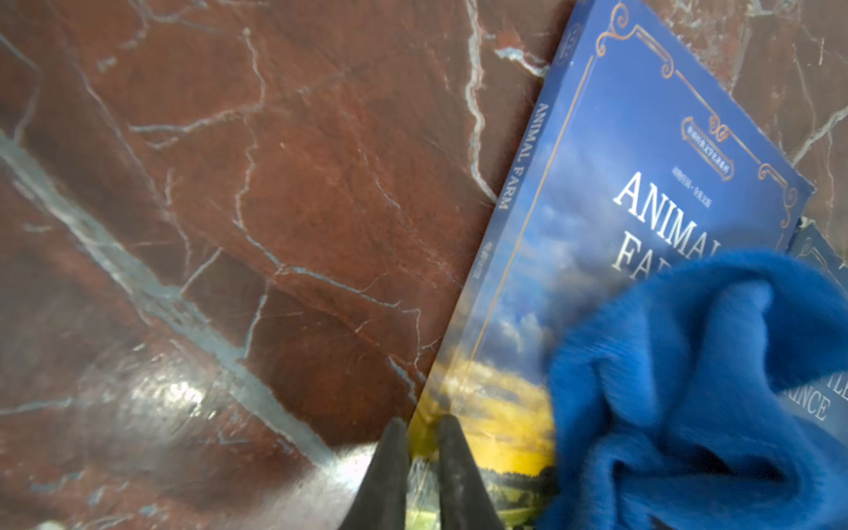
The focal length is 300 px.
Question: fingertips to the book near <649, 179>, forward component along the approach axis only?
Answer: 2.0 in

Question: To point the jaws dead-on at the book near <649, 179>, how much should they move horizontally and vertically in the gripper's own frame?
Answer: right 3.4 in, up 2.5 in

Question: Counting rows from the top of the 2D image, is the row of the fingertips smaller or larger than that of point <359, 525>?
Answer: smaller

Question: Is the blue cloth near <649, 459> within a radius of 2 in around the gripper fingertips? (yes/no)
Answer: no

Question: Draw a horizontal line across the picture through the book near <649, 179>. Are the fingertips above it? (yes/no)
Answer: no

